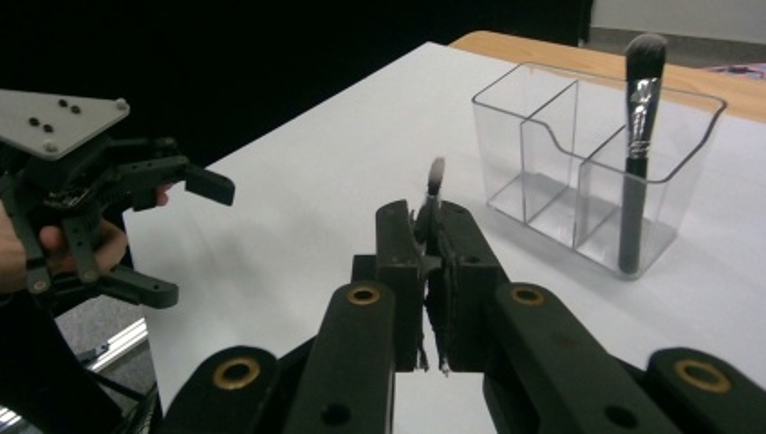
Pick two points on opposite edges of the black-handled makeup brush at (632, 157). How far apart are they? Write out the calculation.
True size: about 13.4 cm
Opposite edges: (619, 264), (647, 36)
Size in pixels = sqrt((647 - 619)^2 + (264 - 36)^2) = 230 px
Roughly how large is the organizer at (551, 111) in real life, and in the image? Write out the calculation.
True size: about 13.7 cm
Opposite edges: (476, 115), (691, 195)
Size in pixels = sqrt((691 - 476)^2 + (195 - 115)^2) = 229 px
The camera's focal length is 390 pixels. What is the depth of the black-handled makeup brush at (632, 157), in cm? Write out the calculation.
Depth = focal length * true size / size in pixels = 390 * 13.4 / 230 = 22.7 cm
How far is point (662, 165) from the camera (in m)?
0.249
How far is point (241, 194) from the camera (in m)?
0.448
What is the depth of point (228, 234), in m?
0.405
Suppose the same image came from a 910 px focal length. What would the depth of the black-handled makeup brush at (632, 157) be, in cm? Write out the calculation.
Depth = focal length * true size / size in pixels = 910 * 13.4 / 230 = 53.0 cm
